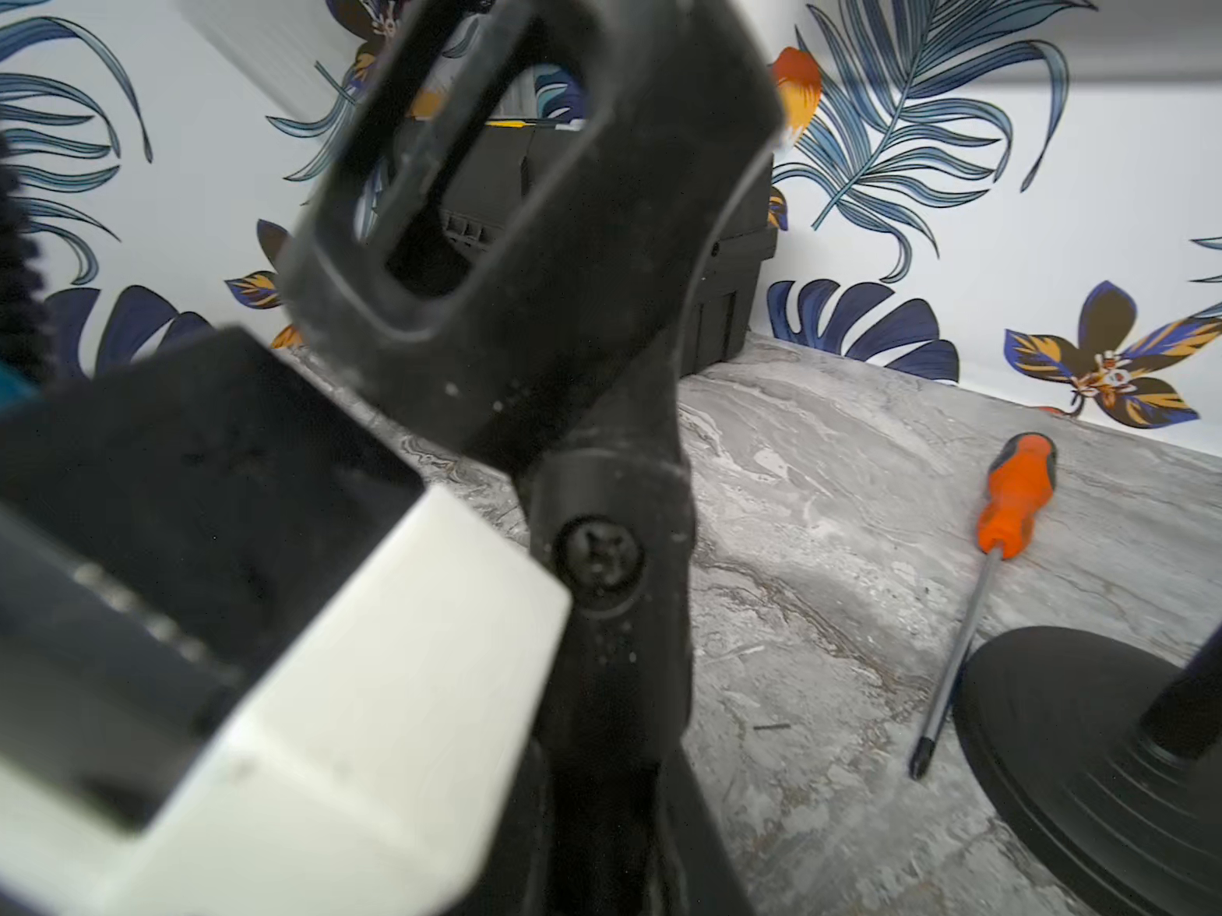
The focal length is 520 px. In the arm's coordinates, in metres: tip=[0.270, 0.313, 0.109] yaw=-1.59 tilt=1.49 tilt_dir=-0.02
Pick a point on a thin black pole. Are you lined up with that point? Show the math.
Thin black pole: at (1213, 695)
Where the gripper would land if lowered straight down: (609, 756)
Error right in the image ~ 0.197 m
Error up in the image ~ 0.054 m
Image right, in the arm's axes = (cos(yaw), sin(yaw)) = (cos(-1.59), sin(-1.59)) = (-0.019, -1.000)
Image up, in the arm's axes = (-sin(yaw), cos(yaw)) = (1.000, -0.019)
Move = error right * image right + error up * image up = 0.197 * (-0.019, -1.000) + 0.054 * (1.000, -0.019) = (0.050, -0.198) m
Goal = tip + move = (0.270, 0.313) + (0.050, -0.198) = (0.320, 0.115) m
Distance to move = sqrt(0.050**2 + (-0.198)**2) = 0.204 m
Lined up (within 0.02 m)? 0.204 >= 0.02, so no
